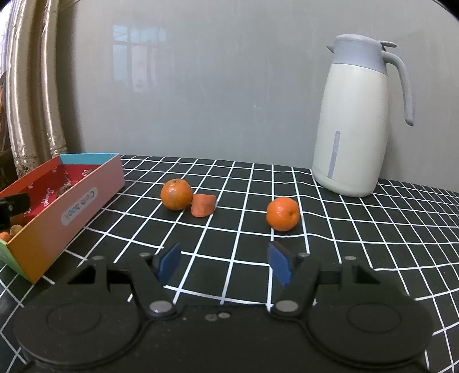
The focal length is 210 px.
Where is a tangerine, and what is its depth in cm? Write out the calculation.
Position in the image: (283, 211)
Opposite edges: (283, 196), (283, 231)
Size in the image = 231 - 196 = 35 px
True size ≈ 3.8 cm
Depth = focal length × true size / size in the image = 210 × 3.8 / 35 = 22.8 cm
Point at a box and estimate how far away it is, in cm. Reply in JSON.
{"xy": [53, 219], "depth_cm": 17.5}
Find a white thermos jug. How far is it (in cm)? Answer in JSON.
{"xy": [351, 141], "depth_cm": 27.0}
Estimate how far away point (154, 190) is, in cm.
32.4
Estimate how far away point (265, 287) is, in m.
0.17
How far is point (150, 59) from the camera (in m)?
0.40
